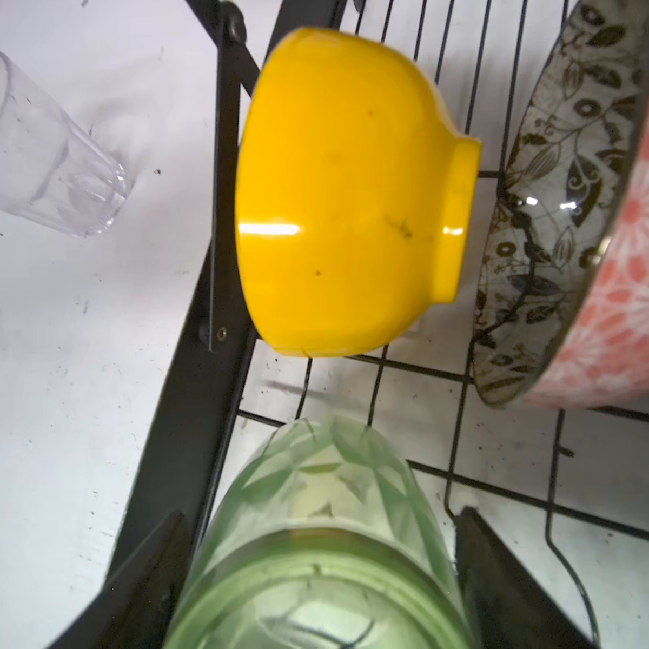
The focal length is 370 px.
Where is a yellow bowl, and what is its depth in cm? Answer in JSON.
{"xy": [358, 167], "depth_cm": 9.3}
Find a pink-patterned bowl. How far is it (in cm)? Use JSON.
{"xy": [639, 249], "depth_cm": 6.5}
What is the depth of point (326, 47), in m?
0.10
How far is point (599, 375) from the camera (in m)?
0.08
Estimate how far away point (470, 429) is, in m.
0.17
